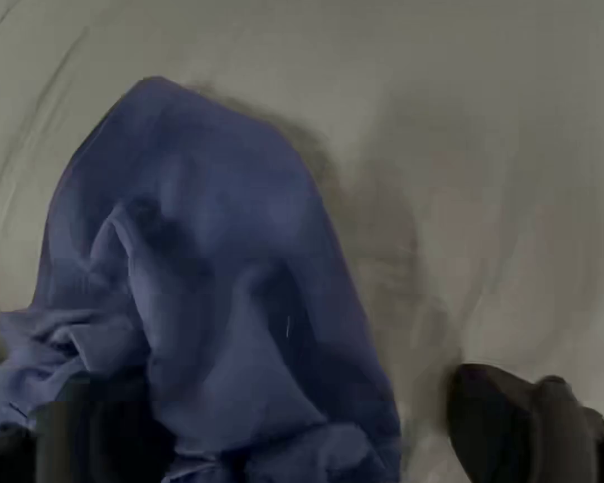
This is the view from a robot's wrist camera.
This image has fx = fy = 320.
Would you say the point at 440,364 is behind the point at 457,57, depth-wise, from the camera's view? Yes or no?
=> no
In this picture, how far from the camera is the point at 439,78?
=> The point at 439,78 has a depth from the camera of 11.2 cm.
Give me the range from the camera to the point at 593,329.
=> Along the camera's viewing axis, the point at 593,329 is 9.1 cm out.
